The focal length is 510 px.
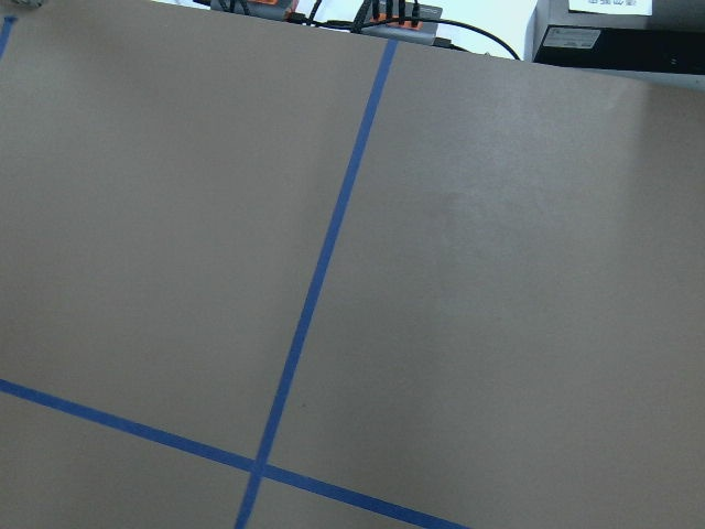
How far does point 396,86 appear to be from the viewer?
18.60 inches

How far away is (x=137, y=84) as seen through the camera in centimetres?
50.2

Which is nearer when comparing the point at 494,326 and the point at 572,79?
the point at 494,326

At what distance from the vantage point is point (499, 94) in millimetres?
460

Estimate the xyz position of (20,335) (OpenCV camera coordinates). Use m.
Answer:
(-0.299, 0.066, 0.456)

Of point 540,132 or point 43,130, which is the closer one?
point 540,132

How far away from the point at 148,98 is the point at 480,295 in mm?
368

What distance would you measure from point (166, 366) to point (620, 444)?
1.215ft

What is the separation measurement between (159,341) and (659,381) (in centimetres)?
40.9

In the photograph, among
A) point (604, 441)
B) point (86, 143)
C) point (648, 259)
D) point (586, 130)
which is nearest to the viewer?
point (604, 441)

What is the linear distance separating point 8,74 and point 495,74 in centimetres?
48.9

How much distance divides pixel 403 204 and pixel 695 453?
0.296 metres

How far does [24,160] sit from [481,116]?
44.0cm

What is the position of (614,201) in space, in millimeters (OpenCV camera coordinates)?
(220, -52, 428)

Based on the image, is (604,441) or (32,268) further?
(32,268)

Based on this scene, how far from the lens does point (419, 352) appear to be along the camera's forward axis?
417 millimetres

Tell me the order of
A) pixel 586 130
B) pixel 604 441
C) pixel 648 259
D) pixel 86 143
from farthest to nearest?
pixel 86 143
pixel 586 130
pixel 648 259
pixel 604 441

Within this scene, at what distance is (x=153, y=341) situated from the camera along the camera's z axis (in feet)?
1.450

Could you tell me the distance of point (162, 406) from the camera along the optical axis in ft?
1.406

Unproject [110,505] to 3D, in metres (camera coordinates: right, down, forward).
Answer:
(-0.198, 0.199, 0.415)

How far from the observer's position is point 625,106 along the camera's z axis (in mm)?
446

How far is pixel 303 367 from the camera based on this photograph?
0.424m

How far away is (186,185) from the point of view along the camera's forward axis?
47.2 centimetres
